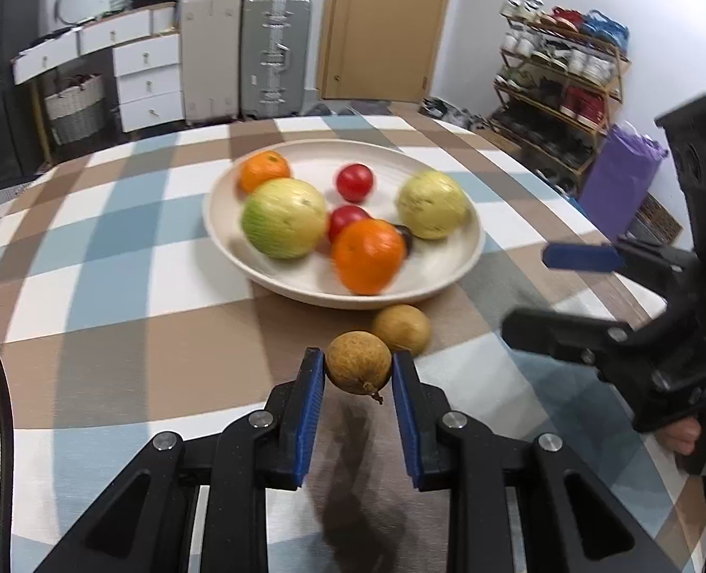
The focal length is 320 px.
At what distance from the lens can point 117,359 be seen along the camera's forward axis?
0.135m

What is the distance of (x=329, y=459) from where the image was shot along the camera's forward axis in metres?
0.123

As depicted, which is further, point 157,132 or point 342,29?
point 342,29

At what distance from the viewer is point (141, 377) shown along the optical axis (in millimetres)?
132

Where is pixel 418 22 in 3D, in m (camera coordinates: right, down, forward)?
(0.541, -2.215, 1.968)

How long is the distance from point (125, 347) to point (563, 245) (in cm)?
27.7

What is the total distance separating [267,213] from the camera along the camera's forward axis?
0.162 m

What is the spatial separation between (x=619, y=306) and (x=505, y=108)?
1988 mm

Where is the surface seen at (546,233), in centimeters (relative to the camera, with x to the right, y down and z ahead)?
(19.3, -5.2, 27.5)

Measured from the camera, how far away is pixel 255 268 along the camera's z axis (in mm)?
186

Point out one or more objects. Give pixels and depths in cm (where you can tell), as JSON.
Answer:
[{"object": "cream plate", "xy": [418, 287]}, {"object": "small brown fruit", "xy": [358, 368], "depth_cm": 11.1}]

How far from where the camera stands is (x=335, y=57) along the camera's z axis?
2.019 meters

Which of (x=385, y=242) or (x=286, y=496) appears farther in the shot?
(x=385, y=242)

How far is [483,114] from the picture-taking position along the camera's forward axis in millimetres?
2109

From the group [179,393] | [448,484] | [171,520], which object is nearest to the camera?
[171,520]

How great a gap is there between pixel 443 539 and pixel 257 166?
0.830 feet

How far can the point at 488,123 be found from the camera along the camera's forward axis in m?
1.767

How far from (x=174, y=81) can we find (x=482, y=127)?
1.925 metres
